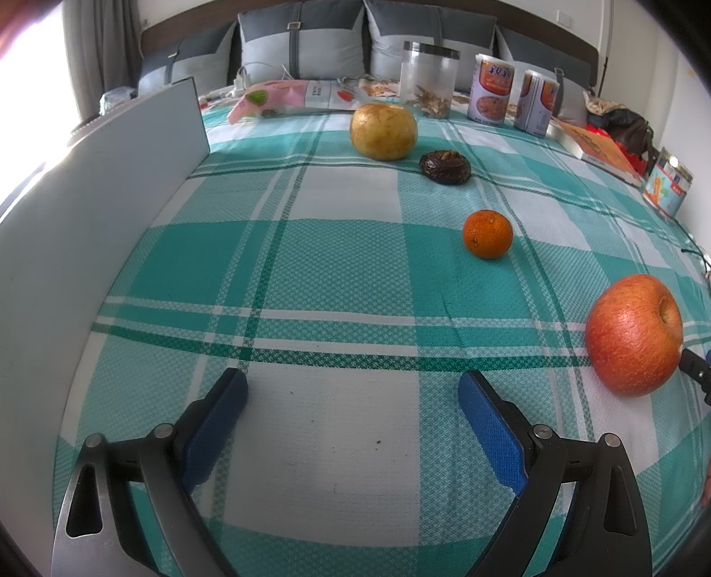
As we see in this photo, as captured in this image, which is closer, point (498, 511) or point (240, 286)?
point (498, 511)

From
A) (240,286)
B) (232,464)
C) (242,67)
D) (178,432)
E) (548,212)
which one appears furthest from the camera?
(242,67)

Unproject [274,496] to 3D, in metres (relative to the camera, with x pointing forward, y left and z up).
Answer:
(0.081, 0.031, -0.078)

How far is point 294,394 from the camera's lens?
0.11 metres

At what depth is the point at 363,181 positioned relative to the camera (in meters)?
0.21

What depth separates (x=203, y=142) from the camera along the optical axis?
246mm

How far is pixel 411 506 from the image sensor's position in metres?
0.08

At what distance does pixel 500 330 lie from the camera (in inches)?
5.01

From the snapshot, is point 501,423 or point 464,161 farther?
point 464,161

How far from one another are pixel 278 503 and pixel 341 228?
0.500ft

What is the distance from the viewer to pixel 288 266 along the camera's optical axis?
15.3 centimetres

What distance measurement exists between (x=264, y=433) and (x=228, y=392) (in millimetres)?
24

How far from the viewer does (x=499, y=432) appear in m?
0.07

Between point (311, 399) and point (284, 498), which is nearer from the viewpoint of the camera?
point (284, 498)

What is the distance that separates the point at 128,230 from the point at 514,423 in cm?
25.4

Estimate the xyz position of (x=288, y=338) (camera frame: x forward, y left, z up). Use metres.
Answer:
(0.125, 0.031, -0.023)

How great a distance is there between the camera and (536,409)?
100mm

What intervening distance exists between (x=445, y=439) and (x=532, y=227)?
0.17 m

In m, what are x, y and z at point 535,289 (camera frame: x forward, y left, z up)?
(0.145, -0.109, 0.000)

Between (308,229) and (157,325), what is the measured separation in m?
0.11

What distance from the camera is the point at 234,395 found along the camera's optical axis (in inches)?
3.70

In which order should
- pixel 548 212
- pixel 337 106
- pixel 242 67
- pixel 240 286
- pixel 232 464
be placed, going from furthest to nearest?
pixel 242 67 → pixel 337 106 → pixel 548 212 → pixel 240 286 → pixel 232 464

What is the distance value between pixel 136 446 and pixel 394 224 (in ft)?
0.57
